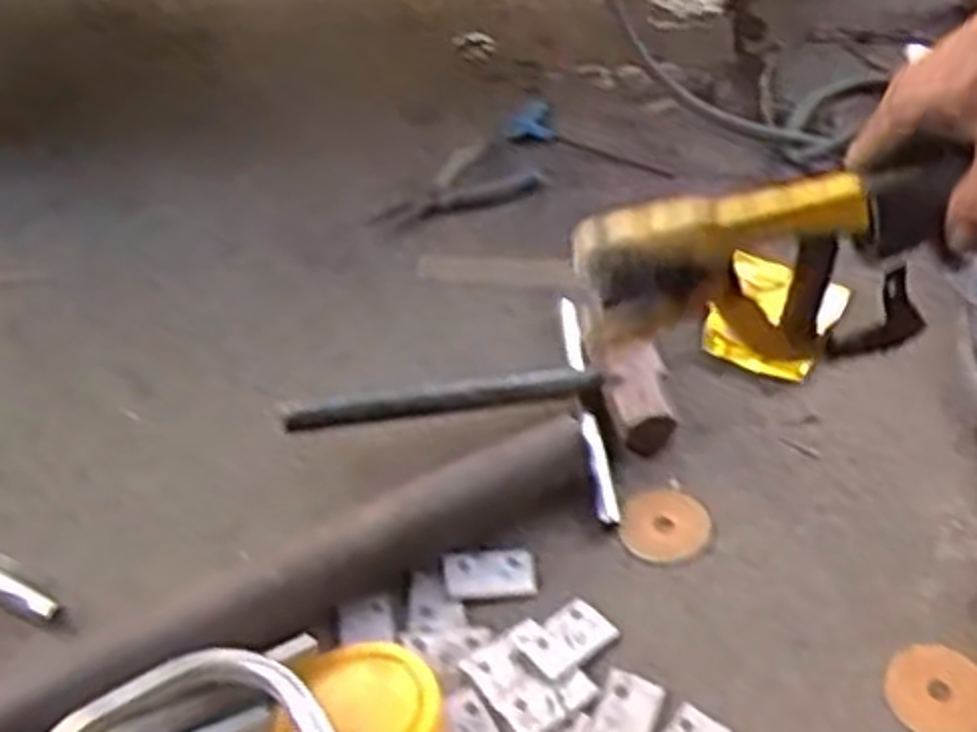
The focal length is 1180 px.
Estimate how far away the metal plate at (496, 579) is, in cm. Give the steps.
Edges: (443, 581), (536, 571)
True size ~ 7.4 cm
Apparent size = sqrt((536 - 443)**2 + (581 - 571)**2) = 94 px
Depth = focal length * true size / apparent size = 1180 * 7.4 / 94 = 92.9 cm
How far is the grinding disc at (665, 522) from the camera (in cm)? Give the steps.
Edges: (619, 526), (713, 526)
True size ~ 7.7 cm
Apparent size = 713 - 619 = 94 px
Depth = focal length * true size / apparent size = 1180 * 7.7 / 94 = 96.7 cm
